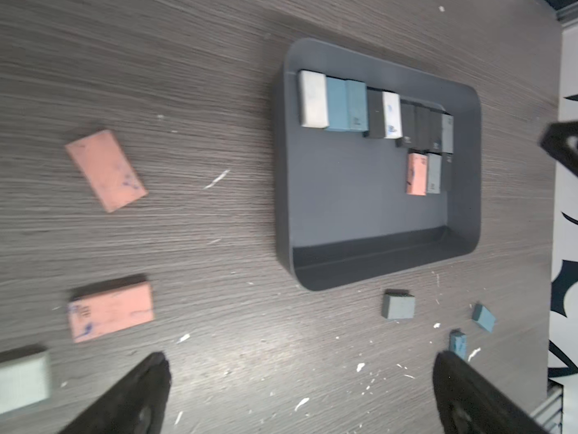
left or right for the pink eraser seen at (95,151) Left.
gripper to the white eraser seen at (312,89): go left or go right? Hmm, right.
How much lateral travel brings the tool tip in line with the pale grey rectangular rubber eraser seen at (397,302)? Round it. About 12 centimetres to the right.
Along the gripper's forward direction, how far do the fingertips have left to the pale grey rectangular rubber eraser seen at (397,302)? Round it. Around 18 centimetres forward.
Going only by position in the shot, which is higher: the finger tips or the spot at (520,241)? In the shot, the spot at (520,241) appears higher than the finger tips.
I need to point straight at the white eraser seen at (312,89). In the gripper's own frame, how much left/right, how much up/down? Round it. The gripper should go 1 centimetre to the right and 7 centimetres up.
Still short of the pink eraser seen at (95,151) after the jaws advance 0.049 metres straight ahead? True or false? True.
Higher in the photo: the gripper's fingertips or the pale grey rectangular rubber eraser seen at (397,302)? In the photo, the pale grey rectangular rubber eraser seen at (397,302) appears higher than the gripper's fingertips.
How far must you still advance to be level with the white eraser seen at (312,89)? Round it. Something like 20 centimetres.
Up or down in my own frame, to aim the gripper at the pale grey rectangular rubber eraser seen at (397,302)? Move down.
